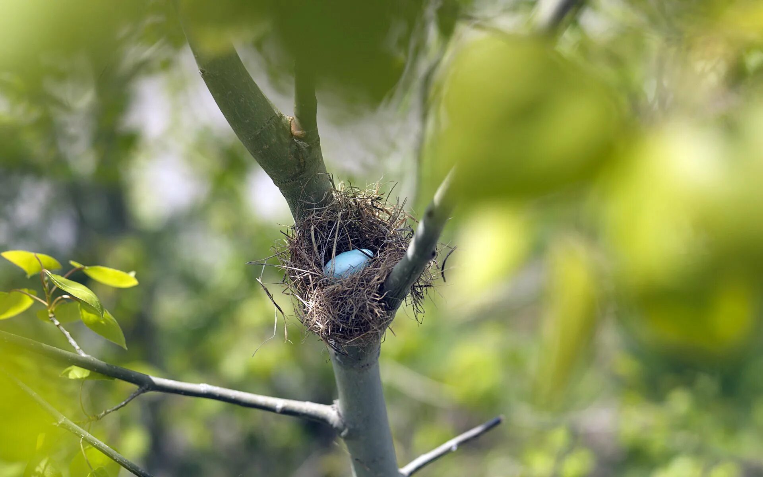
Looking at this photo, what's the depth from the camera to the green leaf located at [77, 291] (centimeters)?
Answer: 32.4 cm
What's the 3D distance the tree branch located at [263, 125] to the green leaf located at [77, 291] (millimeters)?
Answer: 119 mm
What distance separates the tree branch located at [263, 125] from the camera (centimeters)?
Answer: 32.6 cm
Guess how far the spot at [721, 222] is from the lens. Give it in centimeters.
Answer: 12.4 cm
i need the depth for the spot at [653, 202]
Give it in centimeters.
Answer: 12.9 cm
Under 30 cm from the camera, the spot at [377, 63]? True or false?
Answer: true
